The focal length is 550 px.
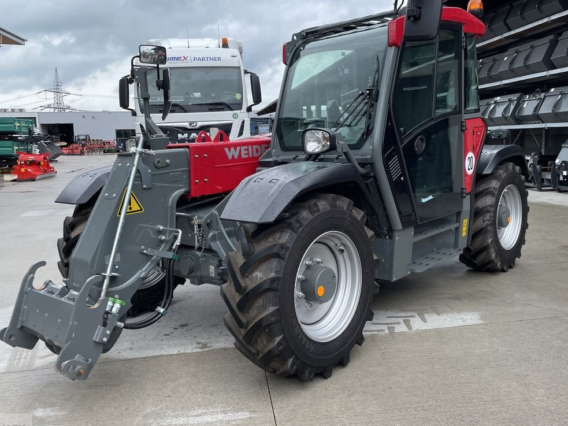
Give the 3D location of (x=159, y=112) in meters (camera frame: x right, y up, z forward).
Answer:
(-2.36, 1.90, 10.39)

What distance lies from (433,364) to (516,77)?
37.9 ft

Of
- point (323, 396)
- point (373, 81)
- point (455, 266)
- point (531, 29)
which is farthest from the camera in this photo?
point (531, 29)

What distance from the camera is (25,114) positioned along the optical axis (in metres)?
62.0

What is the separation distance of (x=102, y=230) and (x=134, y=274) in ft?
1.08

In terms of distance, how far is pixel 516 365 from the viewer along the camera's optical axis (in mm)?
3239

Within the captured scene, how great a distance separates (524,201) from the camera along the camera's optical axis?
5467 mm

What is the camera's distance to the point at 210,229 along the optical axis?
11.3 ft

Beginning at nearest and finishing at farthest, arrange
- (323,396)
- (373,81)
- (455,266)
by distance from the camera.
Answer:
(323,396) < (373,81) < (455,266)

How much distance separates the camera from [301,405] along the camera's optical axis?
2897mm

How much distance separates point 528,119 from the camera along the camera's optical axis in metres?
12.6

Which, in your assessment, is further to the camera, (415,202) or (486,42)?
(486,42)

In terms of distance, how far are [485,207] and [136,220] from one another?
3.17m

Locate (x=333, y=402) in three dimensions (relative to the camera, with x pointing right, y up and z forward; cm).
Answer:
(26, -100, 291)

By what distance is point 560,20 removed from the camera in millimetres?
11546

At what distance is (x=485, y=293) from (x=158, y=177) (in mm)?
2967

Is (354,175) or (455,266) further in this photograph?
(455,266)

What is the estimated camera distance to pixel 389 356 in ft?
11.3

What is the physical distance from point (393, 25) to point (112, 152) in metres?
47.7

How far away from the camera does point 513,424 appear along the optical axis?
261 centimetres

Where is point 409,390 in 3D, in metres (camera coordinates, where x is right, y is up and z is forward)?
(0.69, -0.97, 3.00)

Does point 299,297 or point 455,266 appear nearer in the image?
point 299,297

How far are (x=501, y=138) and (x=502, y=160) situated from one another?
0.85 ft
